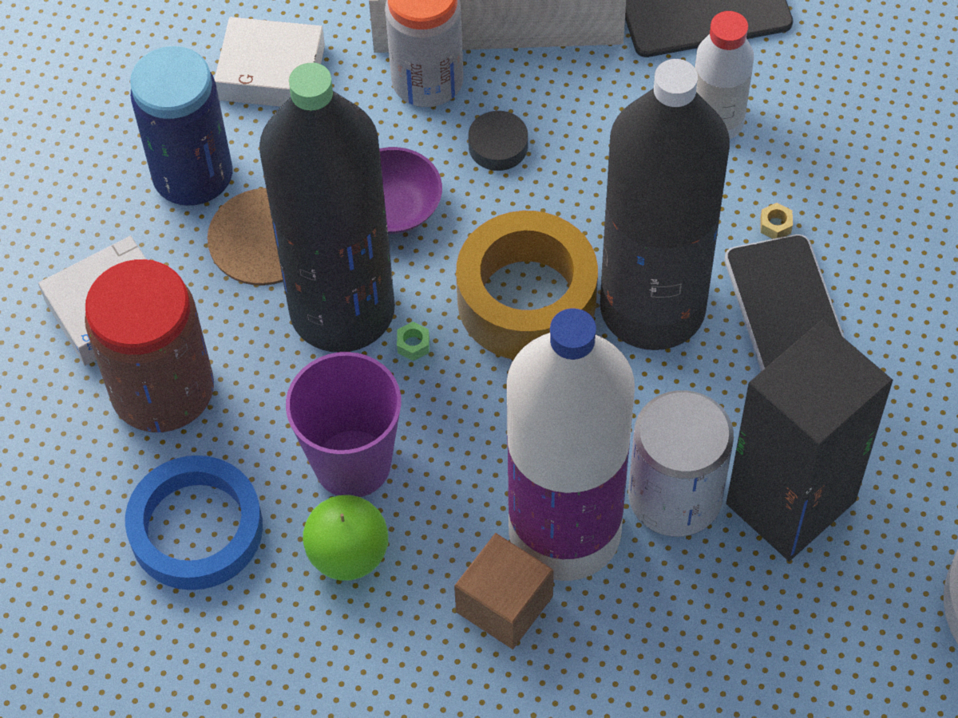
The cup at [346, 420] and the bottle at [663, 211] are 0.31 m apart.
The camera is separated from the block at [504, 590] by 1.61 m.
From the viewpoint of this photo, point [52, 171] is 1.87 m away.
